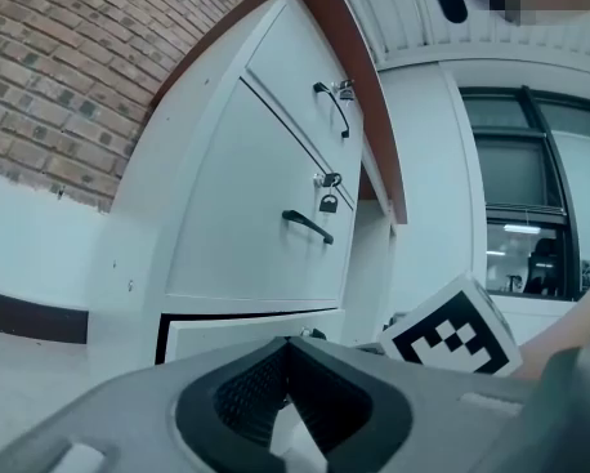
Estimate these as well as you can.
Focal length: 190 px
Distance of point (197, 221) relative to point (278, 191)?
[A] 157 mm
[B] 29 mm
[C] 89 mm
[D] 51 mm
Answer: C
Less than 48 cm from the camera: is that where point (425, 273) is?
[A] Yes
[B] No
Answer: B
